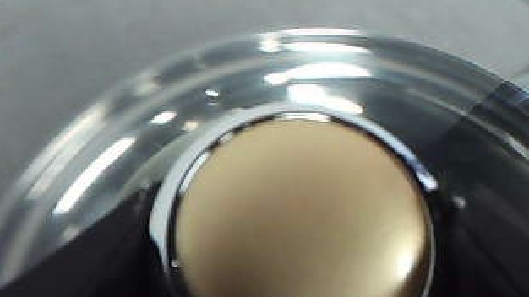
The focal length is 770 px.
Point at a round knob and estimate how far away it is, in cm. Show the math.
Position in the image: (303, 230)
Edges: (177, 254), (431, 232)
Size in the image = sqrt((431 - 177)^2 + (254 - 232)^2) = 255 px
Real size: about 3.5 cm
Depth = focal length * real size / size in the image = 770 * 3.5 / 255 = 10.6 cm
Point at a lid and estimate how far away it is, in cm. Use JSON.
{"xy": [92, 56], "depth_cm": 18.9}
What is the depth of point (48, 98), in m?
0.185
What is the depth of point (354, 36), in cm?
19.5
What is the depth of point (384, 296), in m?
0.100
